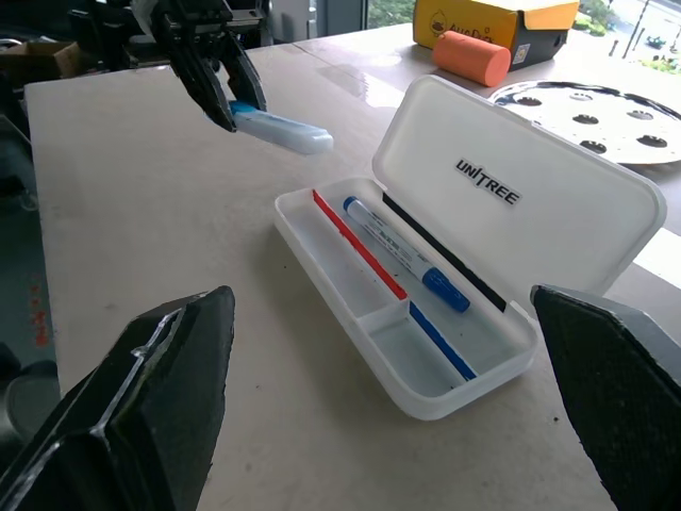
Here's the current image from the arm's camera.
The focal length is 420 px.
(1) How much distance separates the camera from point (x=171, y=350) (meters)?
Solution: 0.068 m
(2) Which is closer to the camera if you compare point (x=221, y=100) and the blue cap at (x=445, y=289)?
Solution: the blue cap at (x=445, y=289)
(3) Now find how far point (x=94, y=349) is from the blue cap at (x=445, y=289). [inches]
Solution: 8.3 in
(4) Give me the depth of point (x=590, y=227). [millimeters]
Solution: 219 mm
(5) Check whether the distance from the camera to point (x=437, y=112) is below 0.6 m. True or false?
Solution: true
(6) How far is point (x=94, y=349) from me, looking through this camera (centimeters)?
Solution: 24.1 cm
